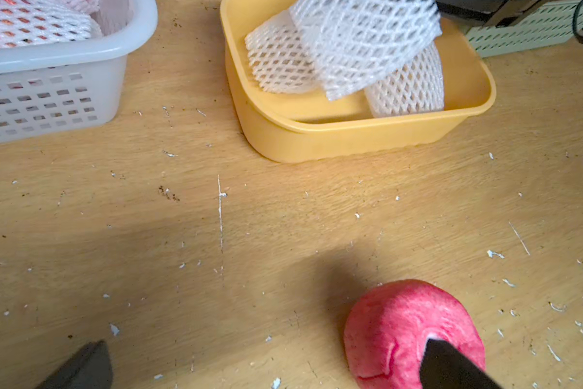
[request] Break down the path from the hand to the yellow tray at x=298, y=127 into its three gripper-frame parts.
[reply] Right: 1.1 in, then up: 0.4 in, then forward: 6.2 in
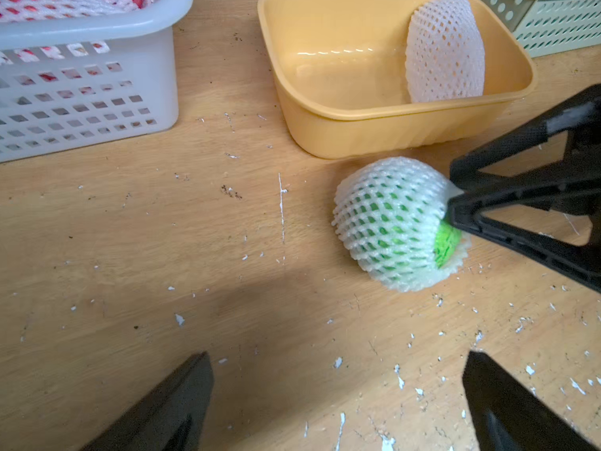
[request] Break down the path from the hand to the yellow tub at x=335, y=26 into its three gripper-frame parts.
[reply] Right: 0.1 in, then up: 5.0 in, then forward: 10.5 in
